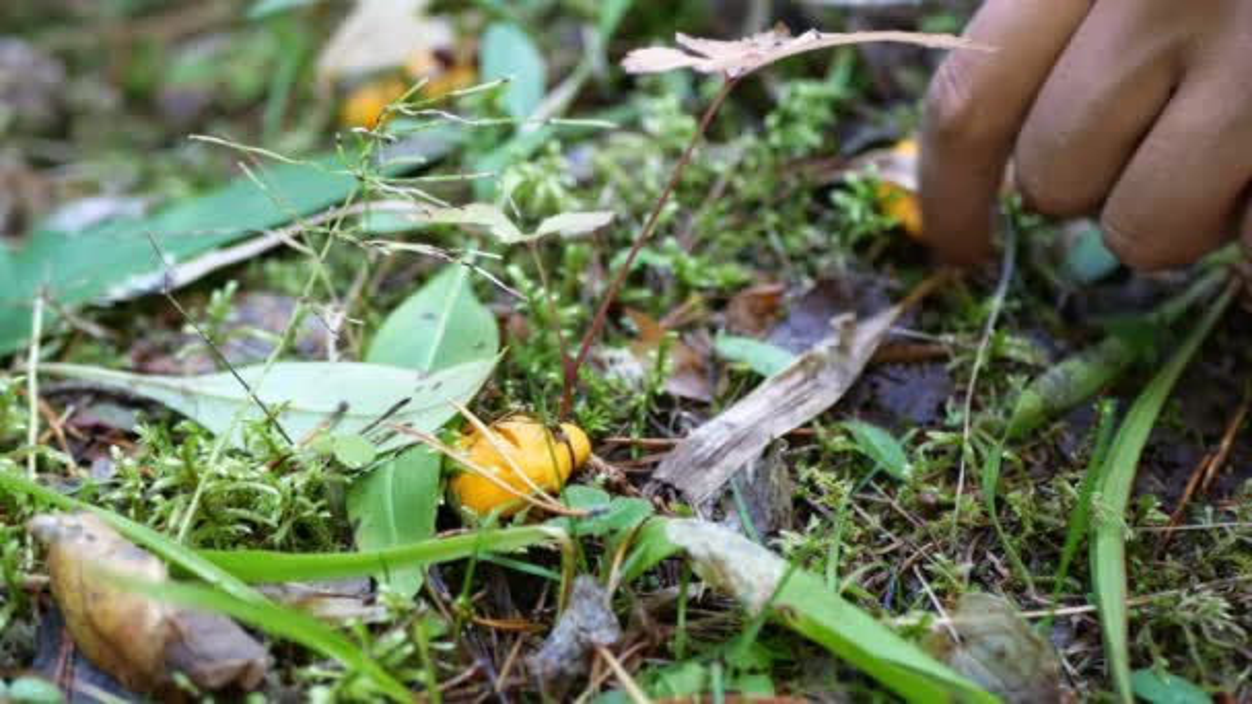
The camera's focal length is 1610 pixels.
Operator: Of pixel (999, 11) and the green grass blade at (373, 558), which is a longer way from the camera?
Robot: pixel (999, 11)
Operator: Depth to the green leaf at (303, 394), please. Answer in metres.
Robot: 0.277 m
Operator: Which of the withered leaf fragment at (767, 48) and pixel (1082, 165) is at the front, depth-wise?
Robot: the withered leaf fragment at (767, 48)
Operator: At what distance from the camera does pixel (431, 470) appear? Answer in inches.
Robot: 10.2 in
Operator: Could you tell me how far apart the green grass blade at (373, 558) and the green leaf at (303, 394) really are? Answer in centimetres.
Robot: 5.0 cm
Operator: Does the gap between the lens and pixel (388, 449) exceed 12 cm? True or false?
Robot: true
